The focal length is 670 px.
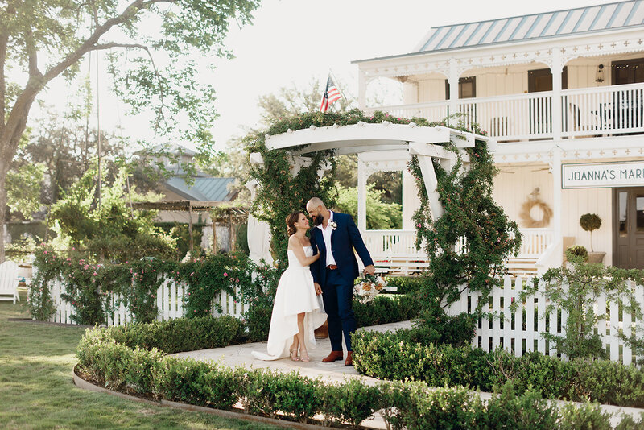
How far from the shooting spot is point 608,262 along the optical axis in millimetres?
18859

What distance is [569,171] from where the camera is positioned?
10758 mm

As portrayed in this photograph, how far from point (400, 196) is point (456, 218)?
1106 inches

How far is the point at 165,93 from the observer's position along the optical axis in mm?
21688

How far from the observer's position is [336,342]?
27.2ft

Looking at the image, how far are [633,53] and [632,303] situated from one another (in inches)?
557

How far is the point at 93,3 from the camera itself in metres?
19.4

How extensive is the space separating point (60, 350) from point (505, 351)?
6.18 meters

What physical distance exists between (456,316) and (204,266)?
14.3ft

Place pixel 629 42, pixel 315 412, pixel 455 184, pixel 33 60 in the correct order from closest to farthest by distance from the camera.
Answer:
pixel 315 412 → pixel 455 184 → pixel 629 42 → pixel 33 60

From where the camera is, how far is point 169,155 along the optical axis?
21.1 metres

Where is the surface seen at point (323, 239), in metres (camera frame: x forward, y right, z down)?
(8.25, 0.01, 0.30)

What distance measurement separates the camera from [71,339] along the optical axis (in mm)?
10609

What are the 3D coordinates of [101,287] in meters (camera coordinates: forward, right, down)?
(11.98, -3.95, 1.29)

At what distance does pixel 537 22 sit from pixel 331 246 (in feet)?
51.5

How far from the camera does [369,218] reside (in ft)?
77.4

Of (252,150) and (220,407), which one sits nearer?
(220,407)

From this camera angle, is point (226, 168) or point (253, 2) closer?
point (253, 2)

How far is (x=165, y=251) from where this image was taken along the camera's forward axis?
1675 cm

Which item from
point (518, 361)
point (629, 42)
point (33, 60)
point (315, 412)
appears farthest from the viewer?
point (33, 60)

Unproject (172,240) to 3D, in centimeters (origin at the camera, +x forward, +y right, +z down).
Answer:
(1764, -394, 67)

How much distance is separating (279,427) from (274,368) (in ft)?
6.87

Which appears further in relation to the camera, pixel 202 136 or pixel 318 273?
pixel 202 136
